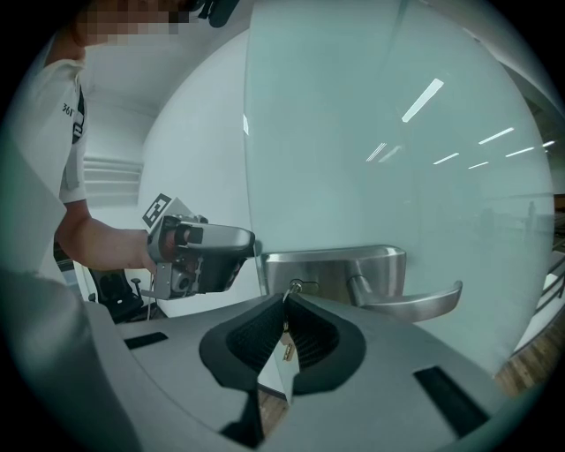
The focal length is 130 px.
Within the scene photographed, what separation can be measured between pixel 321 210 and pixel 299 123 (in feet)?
0.396

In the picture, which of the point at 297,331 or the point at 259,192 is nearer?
the point at 297,331

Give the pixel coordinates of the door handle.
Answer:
(416, 305)

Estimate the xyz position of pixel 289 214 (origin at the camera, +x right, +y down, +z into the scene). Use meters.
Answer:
(0.006, -0.015, 0.162)

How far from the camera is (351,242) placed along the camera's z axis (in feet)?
0.465

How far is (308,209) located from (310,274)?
0.246 ft

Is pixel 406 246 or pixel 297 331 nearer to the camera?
pixel 297 331

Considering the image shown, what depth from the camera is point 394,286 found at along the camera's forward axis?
0.391 feet

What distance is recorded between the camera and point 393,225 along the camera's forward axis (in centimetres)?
12.6

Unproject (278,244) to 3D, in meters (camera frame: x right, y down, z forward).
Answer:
(-0.007, 0.022, 0.169)

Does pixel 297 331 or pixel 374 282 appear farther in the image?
pixel 374 282

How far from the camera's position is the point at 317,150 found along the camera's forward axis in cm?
14.6

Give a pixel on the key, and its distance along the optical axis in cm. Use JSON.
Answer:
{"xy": [293, 286], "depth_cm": 15.2}

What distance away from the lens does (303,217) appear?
0.157 m

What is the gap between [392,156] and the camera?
0.394ft

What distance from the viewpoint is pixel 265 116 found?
16.4 centimetres

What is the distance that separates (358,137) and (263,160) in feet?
0.408

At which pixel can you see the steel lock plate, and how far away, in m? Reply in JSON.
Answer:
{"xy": [340, 269], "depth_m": 0.136}

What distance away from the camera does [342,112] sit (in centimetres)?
13.2

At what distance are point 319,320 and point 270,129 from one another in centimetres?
21.8
